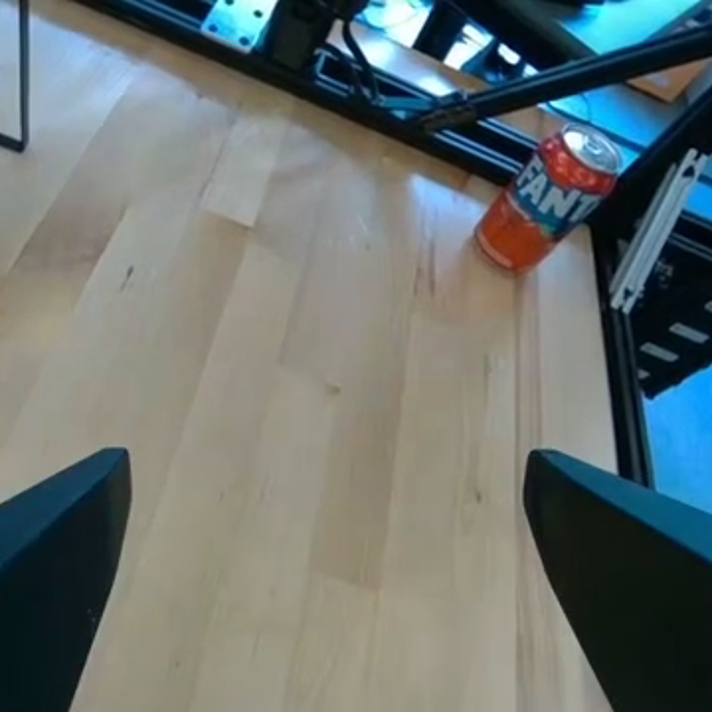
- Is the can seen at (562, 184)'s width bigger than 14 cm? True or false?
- false
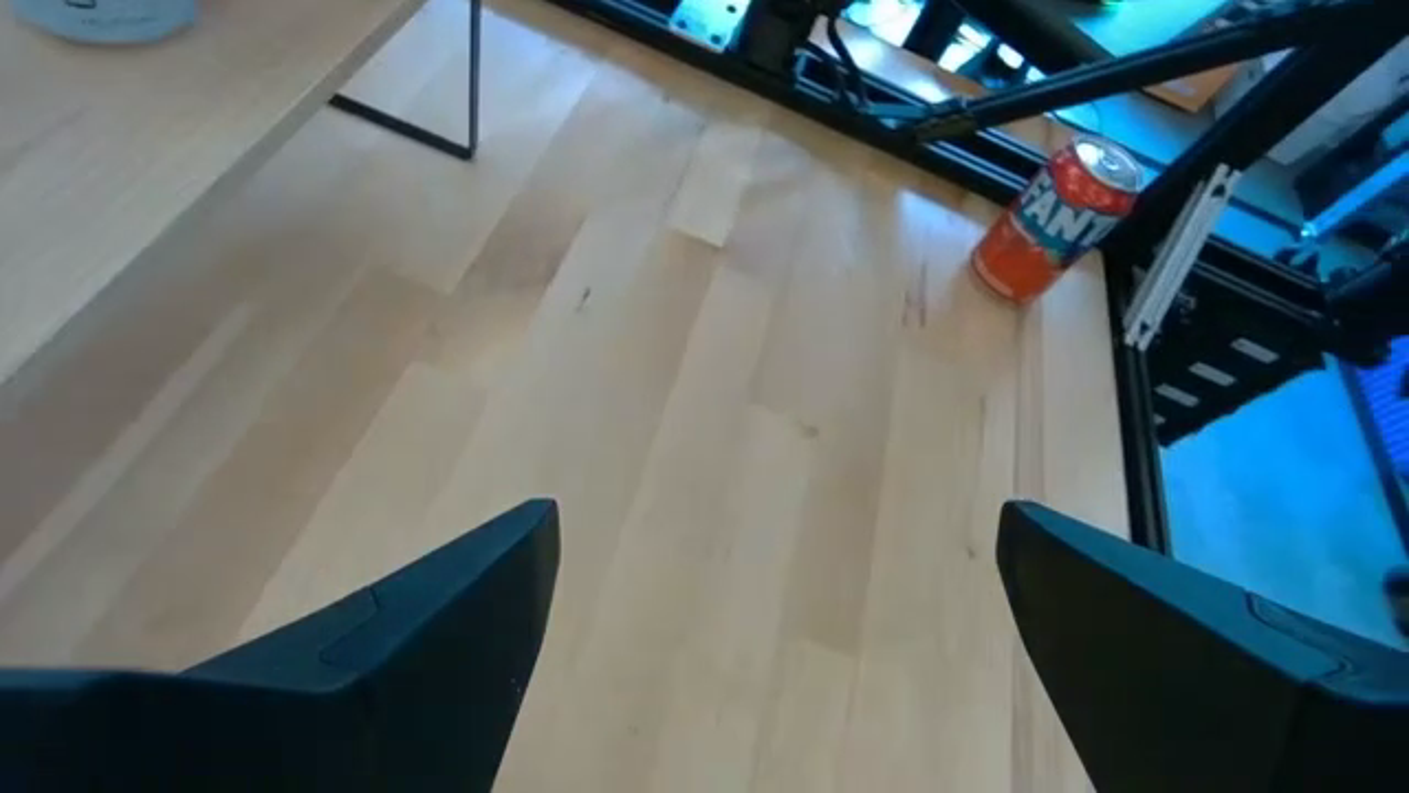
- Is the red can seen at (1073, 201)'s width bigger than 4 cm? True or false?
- true
